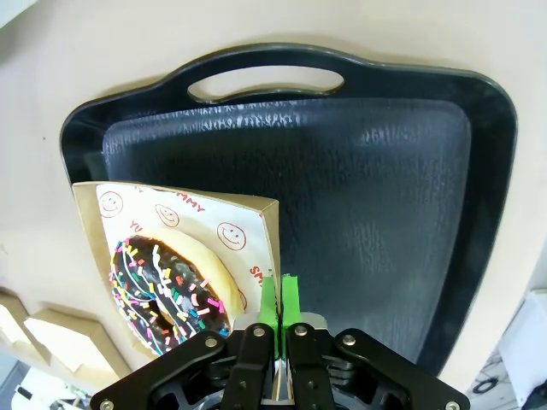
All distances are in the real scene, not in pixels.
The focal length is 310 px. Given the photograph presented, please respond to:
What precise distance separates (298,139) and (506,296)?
0.775ft

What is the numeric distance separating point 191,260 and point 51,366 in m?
0.57

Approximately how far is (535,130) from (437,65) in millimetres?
89

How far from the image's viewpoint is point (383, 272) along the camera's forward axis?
0.22m

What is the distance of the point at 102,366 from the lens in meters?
0.38

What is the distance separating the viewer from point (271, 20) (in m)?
0.15

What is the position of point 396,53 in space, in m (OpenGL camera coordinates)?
(0.068, 0.089, -0.149)

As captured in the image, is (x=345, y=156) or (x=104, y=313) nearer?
(x=345, y=156)

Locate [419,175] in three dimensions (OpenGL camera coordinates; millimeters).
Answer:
(91, 23, -179)

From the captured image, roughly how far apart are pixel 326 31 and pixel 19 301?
1.689 feet

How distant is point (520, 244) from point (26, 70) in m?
0.43

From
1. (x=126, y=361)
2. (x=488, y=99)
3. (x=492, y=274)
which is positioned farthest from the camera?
(x=126, y=361)

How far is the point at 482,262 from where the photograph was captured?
175 mm

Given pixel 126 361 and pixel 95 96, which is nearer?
pixel 95 96

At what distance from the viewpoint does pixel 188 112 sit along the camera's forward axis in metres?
0.18

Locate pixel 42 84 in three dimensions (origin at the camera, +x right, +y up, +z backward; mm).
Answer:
(-183, 101, -180)

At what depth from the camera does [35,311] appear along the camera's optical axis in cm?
34.3

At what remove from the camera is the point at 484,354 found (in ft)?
0.86

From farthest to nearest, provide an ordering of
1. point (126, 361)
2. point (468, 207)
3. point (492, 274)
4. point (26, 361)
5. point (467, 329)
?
point (26, 361) → point (126, 361) → point (467, 329) → point (492, 274) → point (468, 207)

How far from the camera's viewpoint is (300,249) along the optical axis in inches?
8.50

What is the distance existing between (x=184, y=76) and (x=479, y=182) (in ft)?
0.60

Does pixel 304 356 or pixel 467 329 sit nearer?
pixel 304 356

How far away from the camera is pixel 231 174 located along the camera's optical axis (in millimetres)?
195
